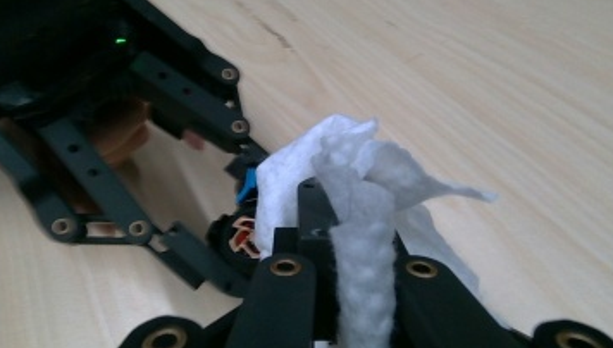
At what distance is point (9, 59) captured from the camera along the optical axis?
10.6 centimetres

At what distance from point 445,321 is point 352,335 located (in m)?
0.017

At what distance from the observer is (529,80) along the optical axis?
0.250 meters

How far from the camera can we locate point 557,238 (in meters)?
0.182

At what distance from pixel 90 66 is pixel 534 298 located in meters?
0.200

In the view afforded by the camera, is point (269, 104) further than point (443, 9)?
No

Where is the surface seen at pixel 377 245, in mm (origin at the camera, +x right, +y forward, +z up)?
(13, 71, -14)

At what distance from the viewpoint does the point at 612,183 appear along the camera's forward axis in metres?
0.199

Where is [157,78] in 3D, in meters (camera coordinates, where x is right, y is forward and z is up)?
(-0.055, 0.135, 0.035)

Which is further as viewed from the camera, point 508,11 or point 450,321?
point 508,11

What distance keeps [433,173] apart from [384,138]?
0.035 m

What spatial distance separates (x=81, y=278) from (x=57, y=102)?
0.334ft

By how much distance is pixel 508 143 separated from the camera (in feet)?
0.716

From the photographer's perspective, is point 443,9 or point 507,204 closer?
point 507,204

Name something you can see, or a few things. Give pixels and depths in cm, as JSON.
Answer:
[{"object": "white wipe", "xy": [360, 198], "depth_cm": 8.0}]

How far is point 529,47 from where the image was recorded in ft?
0.890

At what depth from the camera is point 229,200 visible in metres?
0.205

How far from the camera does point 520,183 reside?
20.2cm
